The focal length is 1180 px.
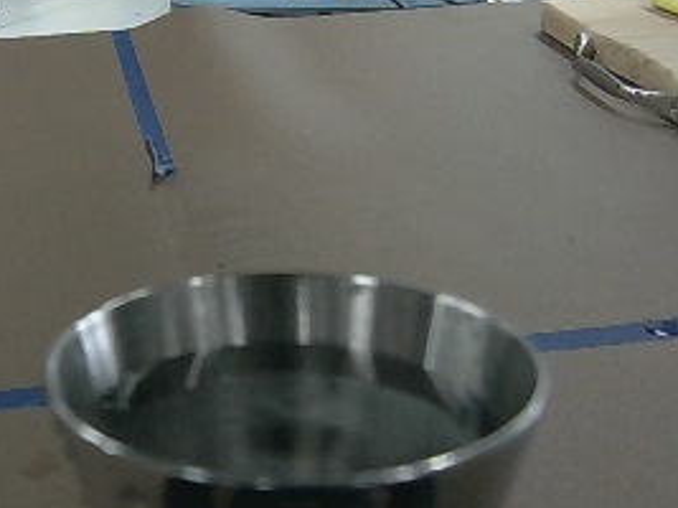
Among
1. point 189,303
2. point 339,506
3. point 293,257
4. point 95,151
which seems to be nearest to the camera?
point 339,506

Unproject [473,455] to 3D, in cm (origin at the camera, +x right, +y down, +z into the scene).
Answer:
(1.8, 2.8, 17.0)

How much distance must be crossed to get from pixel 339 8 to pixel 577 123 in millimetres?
565

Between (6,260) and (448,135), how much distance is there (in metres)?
0.21

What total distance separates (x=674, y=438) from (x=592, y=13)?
37.2cm

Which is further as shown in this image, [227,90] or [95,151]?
[227,90]

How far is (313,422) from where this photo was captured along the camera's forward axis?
0.21m

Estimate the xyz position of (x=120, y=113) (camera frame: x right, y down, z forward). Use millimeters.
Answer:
(-104, -67, 557)

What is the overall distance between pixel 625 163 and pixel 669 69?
8.1cm

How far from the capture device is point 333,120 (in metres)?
0.55

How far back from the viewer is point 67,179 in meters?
0.48

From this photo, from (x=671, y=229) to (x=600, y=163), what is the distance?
0.07 meters

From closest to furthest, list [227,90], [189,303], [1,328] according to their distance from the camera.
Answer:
1. [189,303]
2. [1,328]
3. [227,90]

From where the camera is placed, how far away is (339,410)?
0.21m

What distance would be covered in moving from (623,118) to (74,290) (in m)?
0.28

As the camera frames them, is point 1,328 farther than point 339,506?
Yes

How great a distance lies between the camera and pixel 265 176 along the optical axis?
1.596ft

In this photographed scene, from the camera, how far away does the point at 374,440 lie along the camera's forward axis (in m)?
0.21

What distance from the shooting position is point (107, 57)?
64.5cm

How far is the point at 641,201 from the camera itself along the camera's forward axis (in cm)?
46.4

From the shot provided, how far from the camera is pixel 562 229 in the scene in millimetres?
440

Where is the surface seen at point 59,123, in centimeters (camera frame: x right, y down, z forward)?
(-13.2, -6.1, 54.5)

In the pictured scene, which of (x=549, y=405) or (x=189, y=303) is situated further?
(x=549, y=405)
